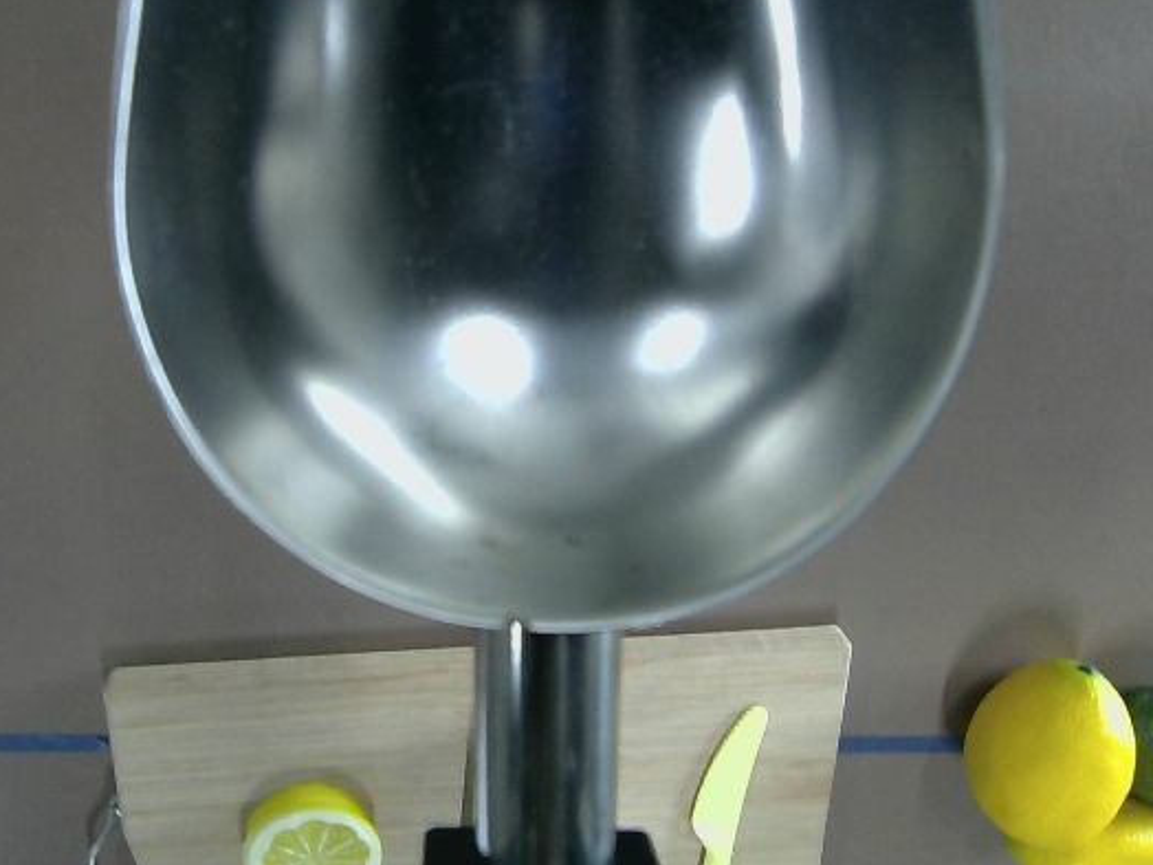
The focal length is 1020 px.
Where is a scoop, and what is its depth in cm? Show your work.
Pixel: (559, 163)
Opposite edges: (122, 281), (984, 281)
Apparent size = 984 - 122 = 862 px
True size ~ 10.0 cm
Depth = focal length * true size / apparent size = 1020 * 10.0 / 862 = 11.8 cm
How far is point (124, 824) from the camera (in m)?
0.454
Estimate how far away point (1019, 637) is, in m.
0.482
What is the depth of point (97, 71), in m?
0.359
